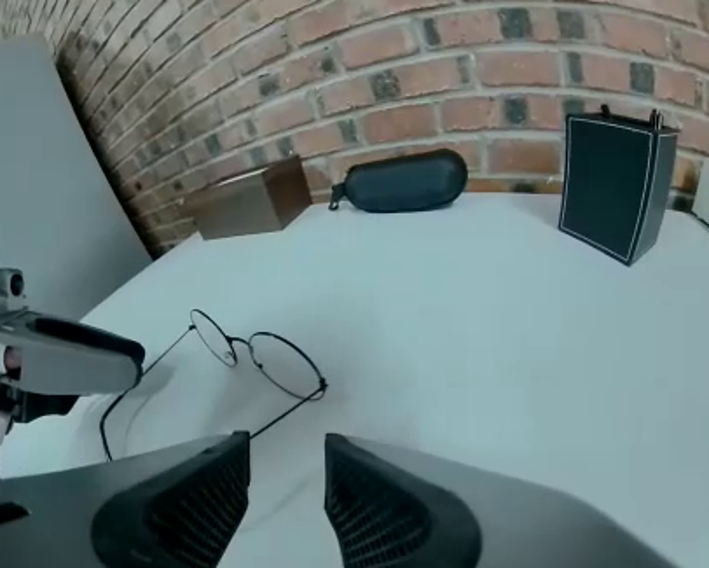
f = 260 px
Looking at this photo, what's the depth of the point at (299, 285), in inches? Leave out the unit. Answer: 10.6
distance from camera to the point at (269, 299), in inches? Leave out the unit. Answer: 10.2
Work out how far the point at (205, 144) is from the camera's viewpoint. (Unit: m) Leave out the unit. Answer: 0.472
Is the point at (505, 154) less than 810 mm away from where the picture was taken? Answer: Yes
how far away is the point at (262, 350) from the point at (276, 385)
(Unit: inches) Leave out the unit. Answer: 1.6
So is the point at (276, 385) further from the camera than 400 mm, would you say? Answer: No
